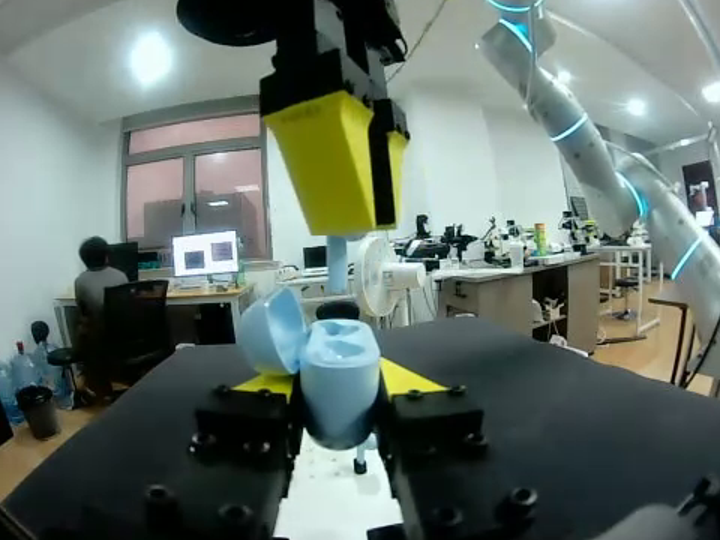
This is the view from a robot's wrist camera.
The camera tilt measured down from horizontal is 4 degrees.
